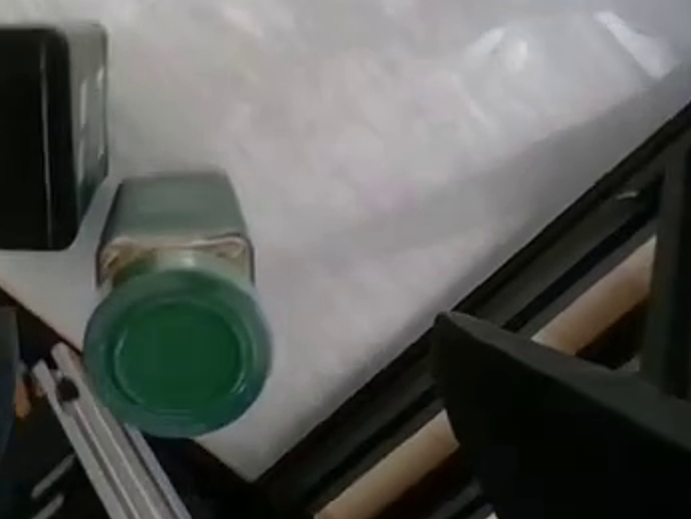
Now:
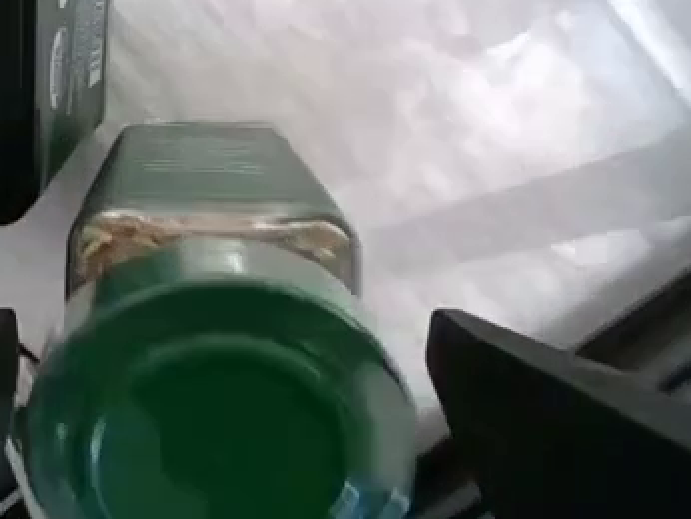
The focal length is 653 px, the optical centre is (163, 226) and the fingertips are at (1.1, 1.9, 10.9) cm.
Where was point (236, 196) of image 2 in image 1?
[186, 225]
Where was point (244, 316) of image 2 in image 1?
[185, 284]
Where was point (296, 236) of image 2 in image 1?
[218, 247]
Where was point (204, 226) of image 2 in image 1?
[168, 244]
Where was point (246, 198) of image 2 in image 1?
[192, 226]
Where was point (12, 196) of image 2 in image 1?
[65, 235]
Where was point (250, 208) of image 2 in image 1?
[194, 232]
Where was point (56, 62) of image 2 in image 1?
[82, 158]
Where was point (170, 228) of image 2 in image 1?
[150, 246]
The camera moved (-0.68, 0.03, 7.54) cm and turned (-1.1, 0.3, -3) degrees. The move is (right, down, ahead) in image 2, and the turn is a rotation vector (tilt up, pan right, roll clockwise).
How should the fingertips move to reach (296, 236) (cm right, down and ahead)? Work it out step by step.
Match in image 1: (218, 247)
Lens distortion: small
Corrected for the turn = (218, 247) rotated by (1.1, -0.3, 3) degrees = (214, 237)
Parallax in x = 214 − 296 = -82 px
Pixels from centre = 214 − 163 = 51 px
Depth = (focal length × move right − pixels from centre × move ahead) / parallax = (653 × (-0.68) − 51 × 7.54) / (-82) = (-444.04 − 384.54) / (-82) = -828.58 / (-82) = 10.1 cm
Right of the camera = (x − centre x) × depth / focal length = (296 − 163) × 10.1 / 653 = 2.1 cm
Down from the camera = (y − centre y) × depth / focal length = (236 − 226) × 10.1 / 653 = 0.2 cm
Offset = (right, down, depth) − fingertips = (2.1, 0.2, 10.1) − (1.1, 1.9, 10.9) = (1.0, -1.7, -0.8) cm
Would the fingertips close on that exact spot? no
